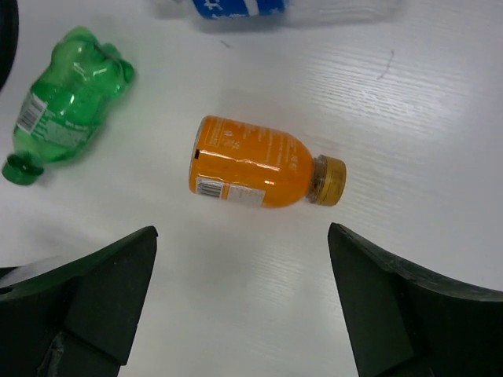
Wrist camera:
### Scrolling through this picture from its lower end, which of the orange-filled bottle located at x=247, y=164 or the green bottle located at x=67, y=104 do you come across first?
A: the green bottle
B: the orange-filled bottle
B

### To stop the orange-filled bottle located at x=247, y=164 from being pushed sideways into the green bottle located at x=67, y=104, which side of the orange-filled bottle located at x=247, y=164 should a stopper go on, left or right, as the camera sees it?
A: right
B: left
B

### If you swept your eyes up from the bottom edge of the picture, which of the orange-filled bottle located at x=247, y=164 or the green bottle located at x=67, y=104 would you come to first?
A: the green bottle
B: the orange-filled bottle
B

### Would the green bottle located at x=67, y=104 be in the half of this photo touching the neighbouring image if the neighbour went on the right?
A: yes
B: no
B

